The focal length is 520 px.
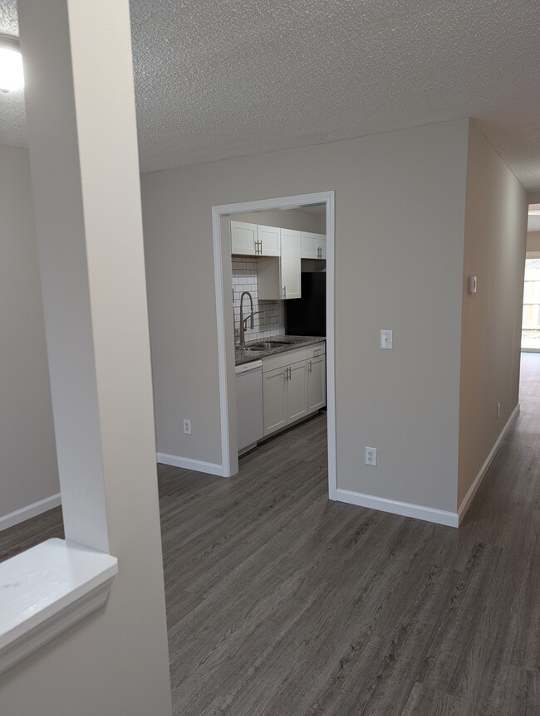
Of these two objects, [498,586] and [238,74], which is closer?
[238,74]

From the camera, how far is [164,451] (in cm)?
462

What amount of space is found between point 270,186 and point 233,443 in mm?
2035

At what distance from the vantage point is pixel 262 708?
1975 mm

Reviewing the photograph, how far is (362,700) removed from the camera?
2.01m

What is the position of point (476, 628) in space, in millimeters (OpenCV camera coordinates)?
(947, 1242, 2387)

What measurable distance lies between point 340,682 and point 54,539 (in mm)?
1533

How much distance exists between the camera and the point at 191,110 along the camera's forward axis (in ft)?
8.78

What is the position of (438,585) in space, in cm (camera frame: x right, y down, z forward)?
(88, 119, 271)

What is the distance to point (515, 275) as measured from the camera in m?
5.16

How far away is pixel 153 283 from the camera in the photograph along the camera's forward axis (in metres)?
4.43

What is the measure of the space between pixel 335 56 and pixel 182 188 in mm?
2273

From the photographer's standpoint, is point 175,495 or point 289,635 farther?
point 175,495

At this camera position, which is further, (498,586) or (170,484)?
(170,484)

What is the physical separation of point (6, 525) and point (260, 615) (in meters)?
1.92

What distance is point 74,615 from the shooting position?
3.14ft

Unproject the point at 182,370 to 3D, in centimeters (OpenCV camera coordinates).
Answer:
(-74, 10, 437)

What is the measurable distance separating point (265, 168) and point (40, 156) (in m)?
2.89

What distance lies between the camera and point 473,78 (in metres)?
2.31

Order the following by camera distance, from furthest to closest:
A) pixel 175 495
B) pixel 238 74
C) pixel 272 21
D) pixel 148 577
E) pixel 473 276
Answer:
pixel 175 495, pixel 473 276, pixel 238 74, pixel 272 21, pixel 148 577

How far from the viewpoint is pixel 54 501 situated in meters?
3.76

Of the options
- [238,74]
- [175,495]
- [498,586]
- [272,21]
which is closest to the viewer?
[272,21]

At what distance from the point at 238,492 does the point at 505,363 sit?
2.85 meters
